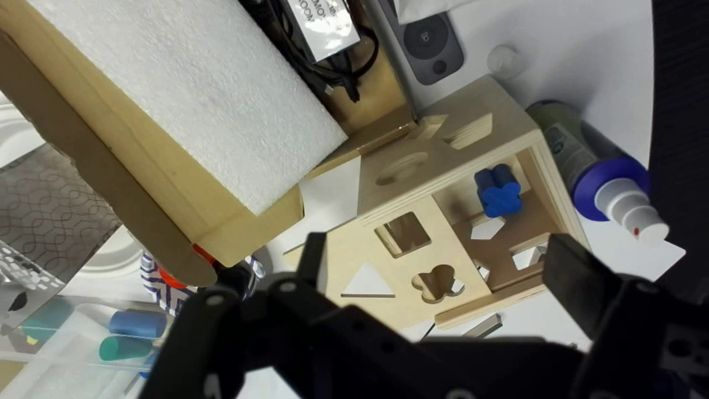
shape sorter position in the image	(452, 179)
